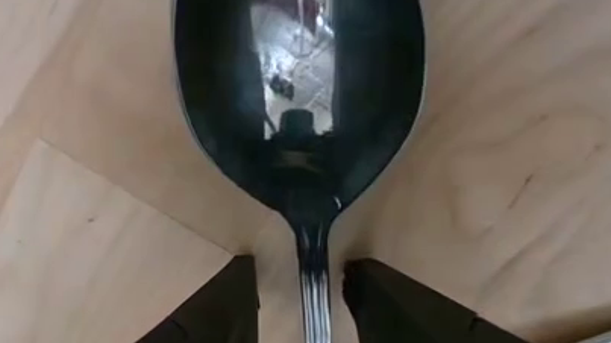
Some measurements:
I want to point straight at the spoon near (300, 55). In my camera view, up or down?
Up
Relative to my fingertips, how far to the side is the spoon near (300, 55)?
Left by 3 mm
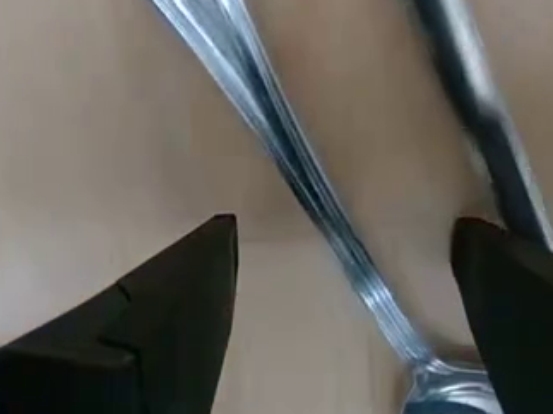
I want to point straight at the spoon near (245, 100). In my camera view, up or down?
Up
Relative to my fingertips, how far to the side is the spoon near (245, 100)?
Left by 20 mm
